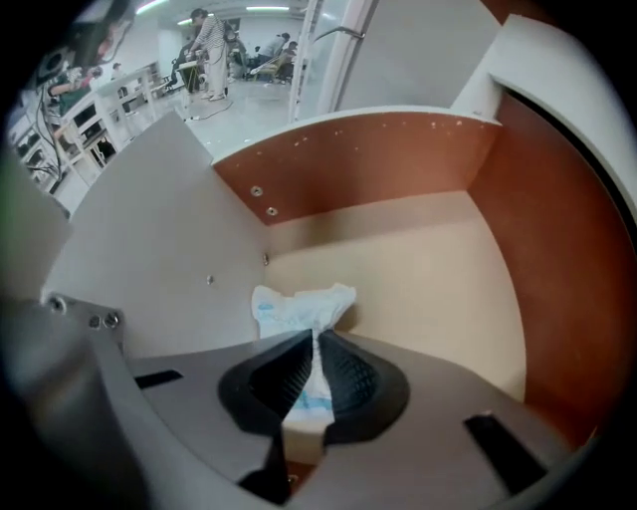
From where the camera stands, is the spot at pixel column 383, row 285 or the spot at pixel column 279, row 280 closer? spot at pixel column 383, row 285
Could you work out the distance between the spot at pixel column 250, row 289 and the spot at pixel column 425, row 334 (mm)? 167
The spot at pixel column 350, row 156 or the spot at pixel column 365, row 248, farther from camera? spot at pixel column 365, row 248
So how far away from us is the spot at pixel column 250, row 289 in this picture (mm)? 140
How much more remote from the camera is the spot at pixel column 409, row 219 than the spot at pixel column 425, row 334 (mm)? 41
